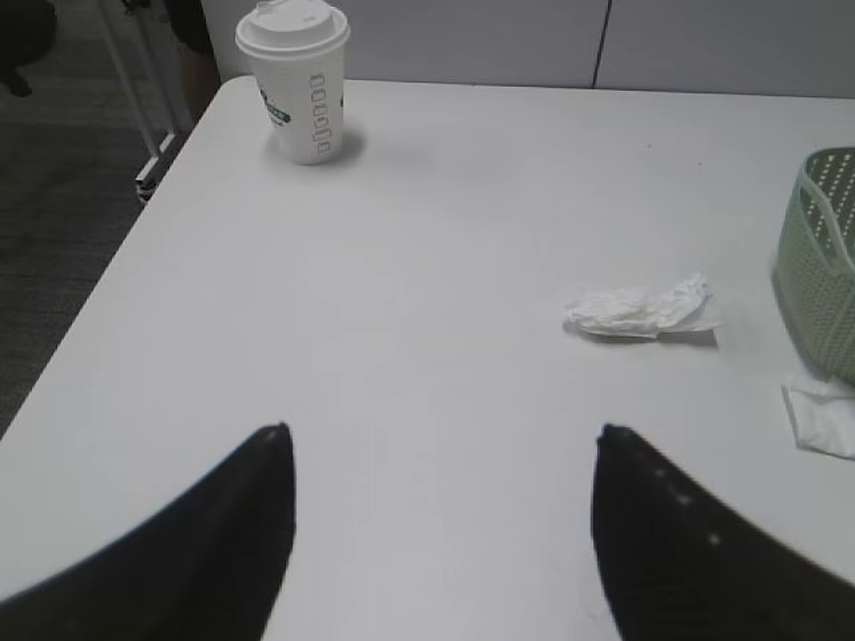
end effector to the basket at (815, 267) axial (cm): 30.4
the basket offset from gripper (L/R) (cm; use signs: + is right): 24.1
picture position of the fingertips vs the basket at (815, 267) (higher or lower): lower
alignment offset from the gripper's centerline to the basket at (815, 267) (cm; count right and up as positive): [24.1, -5.5]
